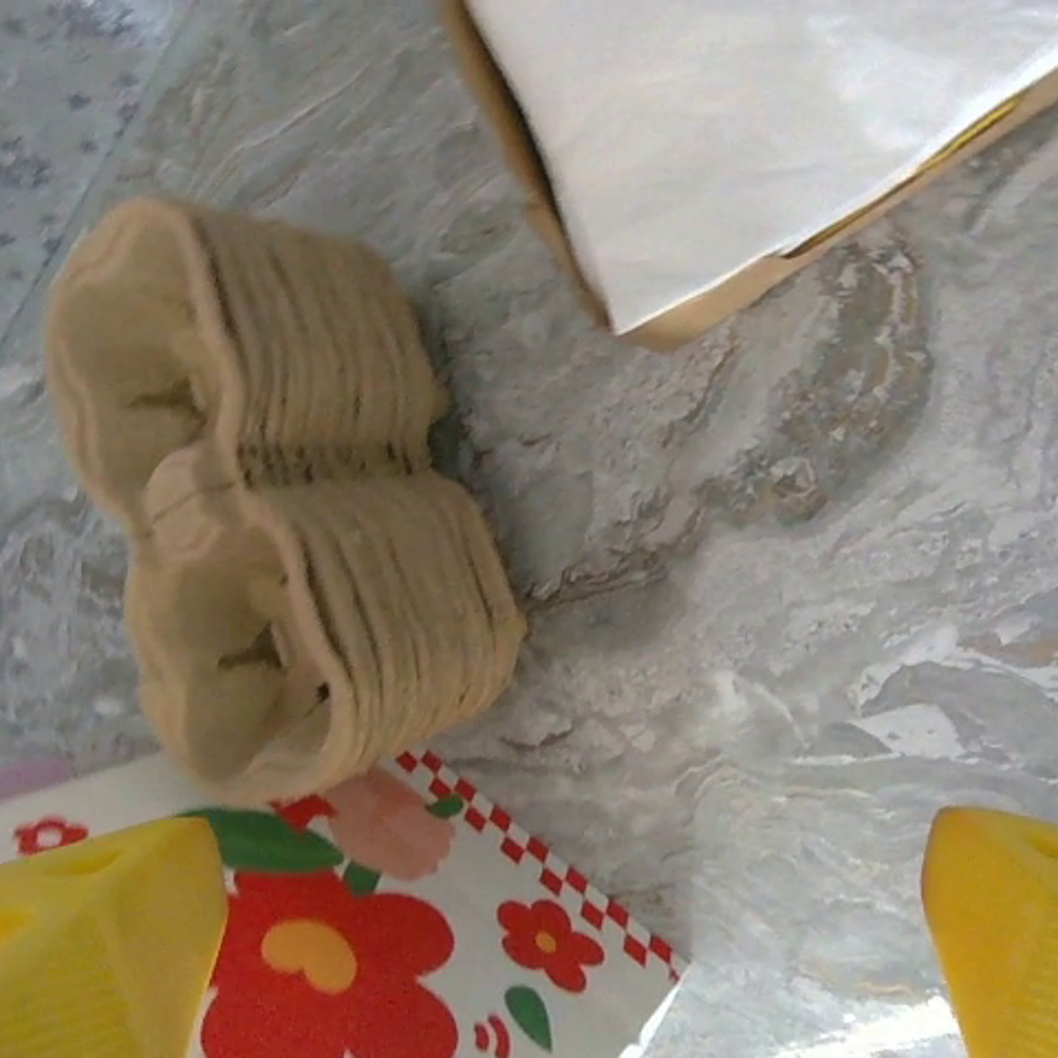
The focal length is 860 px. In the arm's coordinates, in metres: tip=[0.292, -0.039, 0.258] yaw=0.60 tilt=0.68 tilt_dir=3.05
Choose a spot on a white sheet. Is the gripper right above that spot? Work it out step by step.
White sheet: at (710, 131)
Where the gripper would land: (936, 608)
Offset right in the picture ≈ -0.060 m
Offset up in the picture ≈ 0.161 m
Picture right, in the arm's axes = (cos(yaw), sin(yaw)) = (cos(0.60), sin(0.60)) = (0.825, 0.565)
Picture up, in the arm's axes = (-sin(yaw), cos(yaw)) = (-0.565, 0.825)
Move = offset right · picture right + offset up · picture up = -0.060 · (0.825, 0.565) + 0.161 · (-0.565, 0.825) = (-0.140, 0.099) m
Goal = tip + move = (0.292, -0.039) + (-0.140, 0.099) = (0.152, 0.060) m
Length of the move = √((-0.140)² + 0.099²) = 0.171 m
Lined up (within 0.02 m)? 0.171 ≥ 0.02, so no
